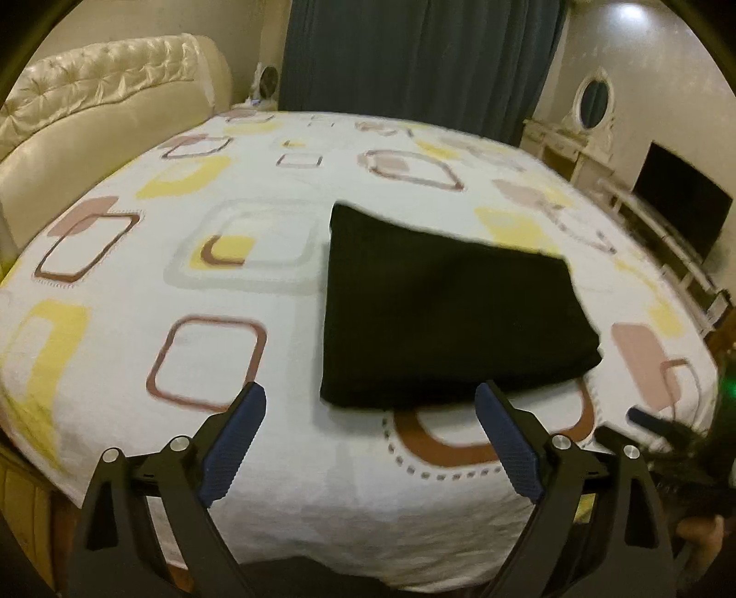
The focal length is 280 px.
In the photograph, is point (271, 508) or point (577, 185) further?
point (577, 185)

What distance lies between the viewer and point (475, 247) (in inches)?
11.72

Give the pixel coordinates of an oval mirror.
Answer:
(594, 101)

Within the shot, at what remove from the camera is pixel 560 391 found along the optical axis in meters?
0.238

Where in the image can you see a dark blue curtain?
[414,60]

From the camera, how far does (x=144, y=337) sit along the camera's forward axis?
0.217 metres

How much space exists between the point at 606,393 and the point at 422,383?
258 millimetres

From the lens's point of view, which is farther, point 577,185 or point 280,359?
point 577,185

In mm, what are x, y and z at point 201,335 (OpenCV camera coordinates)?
(-161, 27, 233)

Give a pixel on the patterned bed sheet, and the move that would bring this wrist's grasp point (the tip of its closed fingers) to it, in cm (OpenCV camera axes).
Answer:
(193, 258), offset (-22.8, -9.8, 17.9)

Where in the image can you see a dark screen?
[681, 207]

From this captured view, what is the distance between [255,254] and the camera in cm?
32.7

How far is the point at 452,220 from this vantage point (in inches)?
18.12

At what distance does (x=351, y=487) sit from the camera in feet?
0.539

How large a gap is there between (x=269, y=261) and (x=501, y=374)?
0.903 ft

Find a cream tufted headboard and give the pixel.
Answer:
[92, 115]

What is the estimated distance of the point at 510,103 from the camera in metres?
2.143

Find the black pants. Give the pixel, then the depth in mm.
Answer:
(442,313), 230 mm

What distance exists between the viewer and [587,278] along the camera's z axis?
0.413 metres

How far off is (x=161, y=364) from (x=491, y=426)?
261mm

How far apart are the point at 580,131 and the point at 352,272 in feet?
9.925

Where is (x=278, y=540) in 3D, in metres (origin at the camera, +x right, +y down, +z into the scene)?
(-0.061, 0.154, 0.131)

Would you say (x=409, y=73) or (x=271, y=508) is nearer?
(x=271, y=508)
